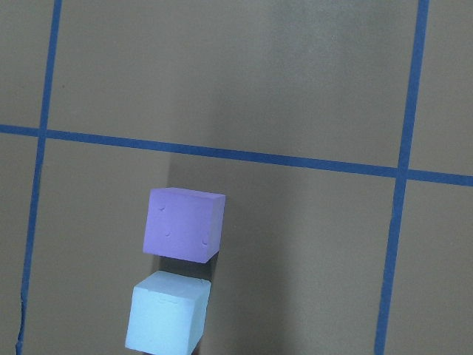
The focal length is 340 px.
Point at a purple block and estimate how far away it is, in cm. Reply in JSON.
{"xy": [184, 224], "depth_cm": 31.4}
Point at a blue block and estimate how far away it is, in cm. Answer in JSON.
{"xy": [165, 313], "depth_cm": 31.3}
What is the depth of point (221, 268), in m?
0.37
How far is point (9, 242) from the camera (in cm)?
41.0
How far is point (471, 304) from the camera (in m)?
0.33
